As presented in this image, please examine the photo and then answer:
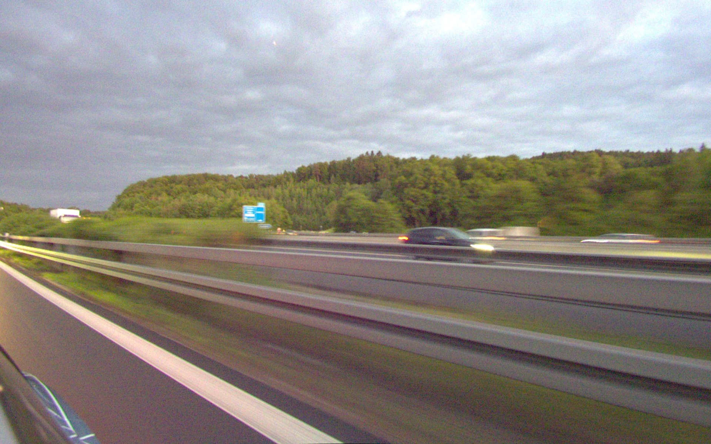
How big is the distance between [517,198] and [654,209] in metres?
15.4

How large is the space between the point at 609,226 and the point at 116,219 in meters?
50.5

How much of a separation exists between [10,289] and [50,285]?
0.86 m

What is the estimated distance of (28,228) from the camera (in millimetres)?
19762

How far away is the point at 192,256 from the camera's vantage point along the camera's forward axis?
602 centimetres

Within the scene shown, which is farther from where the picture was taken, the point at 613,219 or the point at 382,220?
the point at 382,220

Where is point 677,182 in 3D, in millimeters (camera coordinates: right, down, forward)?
(69258, -7792, 78224)

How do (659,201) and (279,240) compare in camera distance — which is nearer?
(279,240)

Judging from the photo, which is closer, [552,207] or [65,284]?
[65,284]

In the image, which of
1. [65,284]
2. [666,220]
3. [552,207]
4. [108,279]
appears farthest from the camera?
[552,207]

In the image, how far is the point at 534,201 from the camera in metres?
54.2

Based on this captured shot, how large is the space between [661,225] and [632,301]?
5114 centimetres

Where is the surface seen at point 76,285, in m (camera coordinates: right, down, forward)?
(-6.57, 1.50, 8.87)

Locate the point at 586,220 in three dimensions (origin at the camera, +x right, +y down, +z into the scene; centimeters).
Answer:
(2962, -2, 4620)

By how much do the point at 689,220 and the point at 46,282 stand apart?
54.1 m

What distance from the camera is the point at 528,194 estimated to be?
5329 cm

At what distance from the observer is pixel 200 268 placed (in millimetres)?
8925

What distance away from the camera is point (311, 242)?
26.8 feet

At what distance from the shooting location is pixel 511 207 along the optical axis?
53107mm

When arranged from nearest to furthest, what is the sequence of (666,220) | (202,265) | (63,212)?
(202,265)
(666,220)
(63,212)

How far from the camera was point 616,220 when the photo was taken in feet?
144

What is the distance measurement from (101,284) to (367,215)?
64.1 metres

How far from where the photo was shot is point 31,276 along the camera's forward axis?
11.7m
